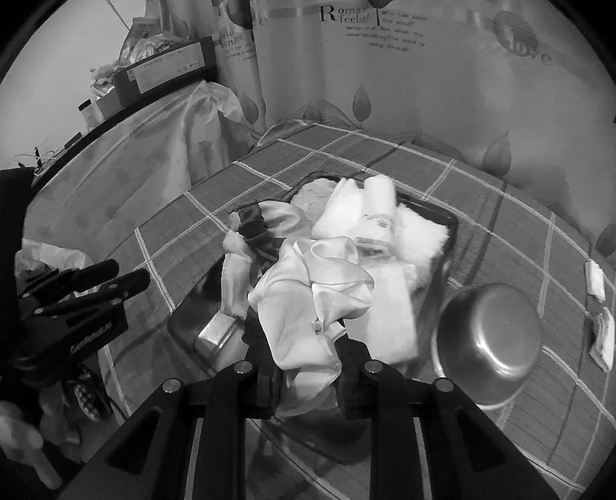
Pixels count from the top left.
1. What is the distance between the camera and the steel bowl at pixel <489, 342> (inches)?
5.1
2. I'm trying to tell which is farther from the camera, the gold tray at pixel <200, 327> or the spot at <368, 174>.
spot at <368, 174>
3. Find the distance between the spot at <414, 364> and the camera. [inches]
5.3
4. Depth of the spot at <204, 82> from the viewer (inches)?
22.5
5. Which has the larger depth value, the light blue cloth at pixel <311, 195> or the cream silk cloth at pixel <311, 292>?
light blue cloth
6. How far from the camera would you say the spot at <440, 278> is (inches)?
6.7
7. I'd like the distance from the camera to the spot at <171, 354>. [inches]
7.5
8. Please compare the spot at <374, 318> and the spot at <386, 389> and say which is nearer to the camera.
spot at <386, 389>
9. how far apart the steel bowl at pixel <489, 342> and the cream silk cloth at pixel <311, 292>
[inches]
5.7
